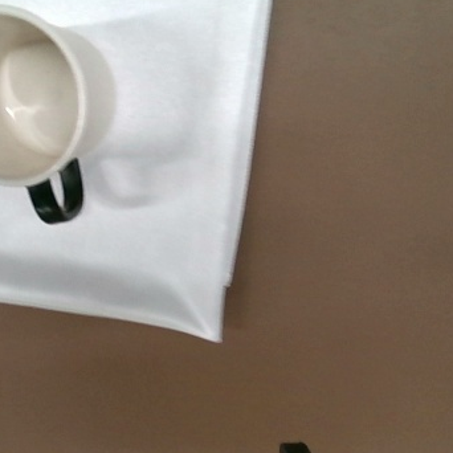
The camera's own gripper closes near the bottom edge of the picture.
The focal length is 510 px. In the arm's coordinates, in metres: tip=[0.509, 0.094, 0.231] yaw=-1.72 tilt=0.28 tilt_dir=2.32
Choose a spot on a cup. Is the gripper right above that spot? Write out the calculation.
Cup: pixel (21, 98)
Spot straight below the gripper: (201, 246)
Offset right in the image ≈ -0.130 m
Offset up in the image ≈ 0.104 m
Image right, in the arm's axes = (cos(yaw), sin(yaw)) = (cos(-1.72), sin(-1.72)) = (-0.149, -0.989)
Image up, in the arm's axes = (-sin(yaw), cos(yaw)) = (0.989, -0.149)
Move = offset right × image right + offset up × image up = -0.130 × (-0.149, -0.989) + 0.104 × (0.989, -0.149) = (0.122, 0.113) m
Goal = tip + move = (0.509, 0.094) + (0.122, 0.113) = (0.631, 0.207) m
Length of the move = √(0.122² + 0.113²) = 0.166 m
Lined up (within 0.02 m)? 0.166 ≥ 0.02, so no
